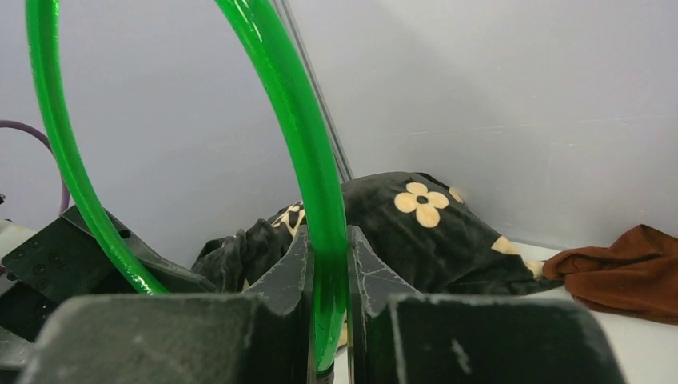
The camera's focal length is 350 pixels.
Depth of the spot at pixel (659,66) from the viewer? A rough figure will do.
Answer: 44 cm
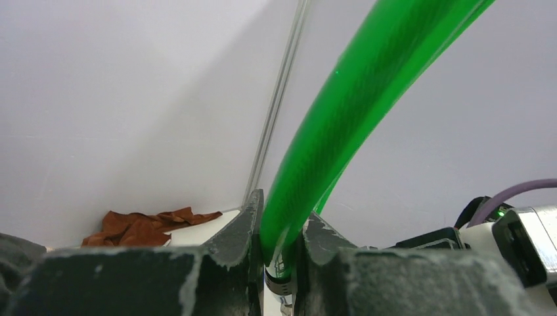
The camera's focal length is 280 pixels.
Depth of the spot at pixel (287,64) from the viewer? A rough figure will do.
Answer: 97 cm
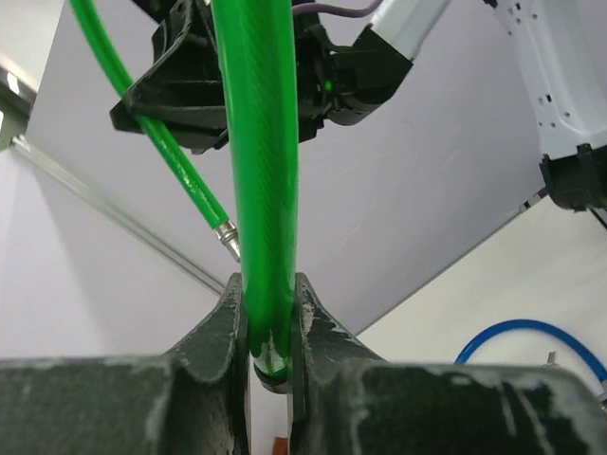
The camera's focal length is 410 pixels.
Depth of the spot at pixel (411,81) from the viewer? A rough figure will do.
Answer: 74 cm
